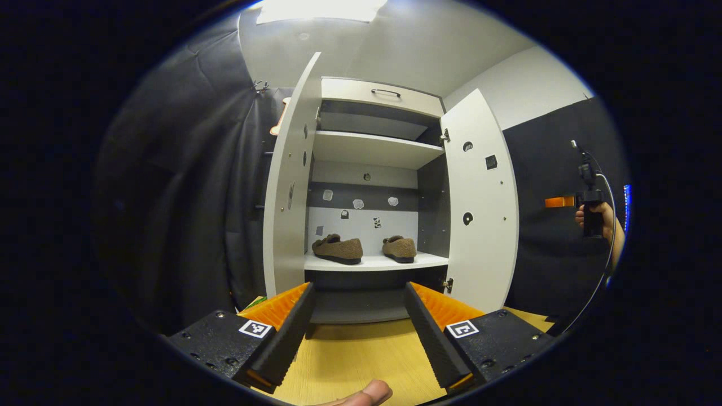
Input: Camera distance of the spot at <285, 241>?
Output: 26.7 cm
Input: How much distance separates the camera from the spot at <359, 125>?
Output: 71.8 cm
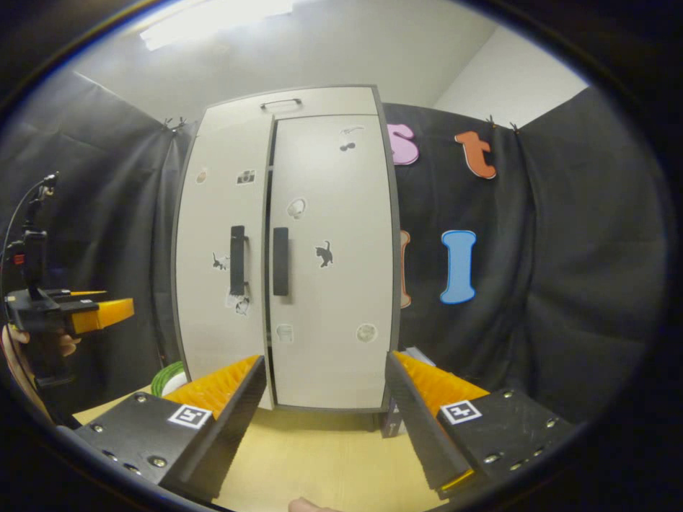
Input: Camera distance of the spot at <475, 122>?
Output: 86.1 cm
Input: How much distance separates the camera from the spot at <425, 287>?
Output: 84.4 cm
